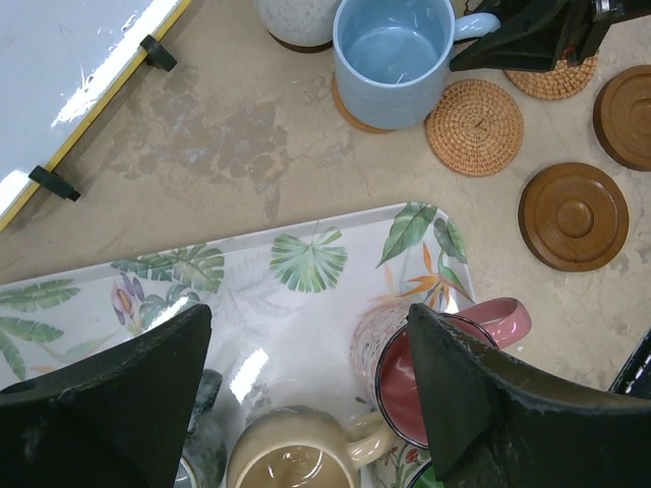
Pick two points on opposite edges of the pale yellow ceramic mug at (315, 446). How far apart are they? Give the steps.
True span ≈ 11.4 cm
Endpoints: (235, 446), (391, 446)
Span in pixels = 391 − 235 = 156 px
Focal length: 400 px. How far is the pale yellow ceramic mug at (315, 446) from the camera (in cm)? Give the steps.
Depth = focal length × true span ÷ span in pixels = 400 × 11.4 ÷ 156 = 29.2 cm
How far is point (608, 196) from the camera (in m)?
0.39
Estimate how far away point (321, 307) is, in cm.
36.6
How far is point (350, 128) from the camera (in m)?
0.39
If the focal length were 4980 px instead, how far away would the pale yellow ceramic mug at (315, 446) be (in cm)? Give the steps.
Depth = focal length × true span ÷ span in pixels = 4980 × 11.4 ÷ 156 = 363.9 cm
